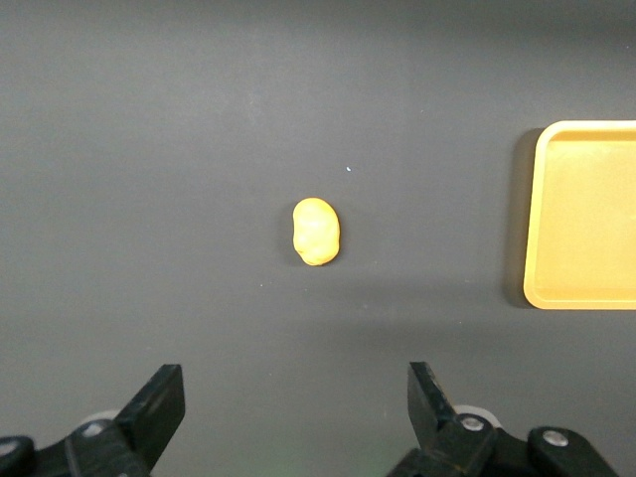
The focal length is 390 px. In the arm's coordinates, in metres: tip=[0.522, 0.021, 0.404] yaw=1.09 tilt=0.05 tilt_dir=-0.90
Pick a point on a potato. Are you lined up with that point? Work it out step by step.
Potato: pixel (316, 232)
Spot straight below the gripper: (319, 251)
Offset right in the picture ~ -0.003 m
Offset up in the picture ~ 0.028 m
Picture right, in the arm's axes = (cos(yaw), sin(yaw)) = (cos(1.09), sin(1.09)) = (0.462, 0.887)
Picture up, in the arm's axes = (-sin(yaw), cos(yaw)) = (-0.887, 0.462)
Move = offset right * picture right + offset up * picture up = -0.003 * (0.462, 0.887) + 0.028 * (-0.887, 0.462) = (-0.026, 0.010) m
Goal = tip + move = (0.522, 0.021) + (-0.026, 0.010) = (0.496, 0.031) m
Distance to move = sqrt((-0.026)**2 + 0.010**2) = 0.028 m
Lined up (within 0.02 m)? 0.028 >= 0.02, so no
